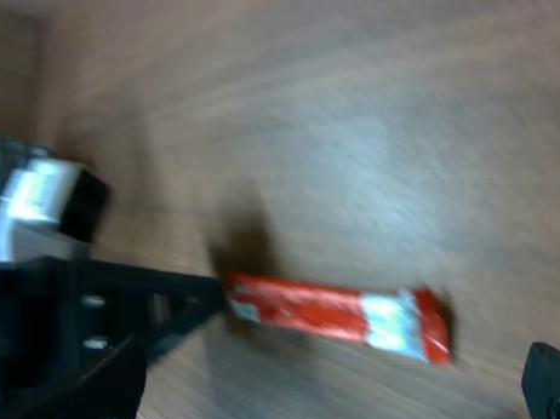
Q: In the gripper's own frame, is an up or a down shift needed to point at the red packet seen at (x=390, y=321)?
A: Down.
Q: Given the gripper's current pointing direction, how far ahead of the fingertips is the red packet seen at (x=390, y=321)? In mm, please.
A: 61 mm.
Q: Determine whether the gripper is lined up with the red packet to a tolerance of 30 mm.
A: No.
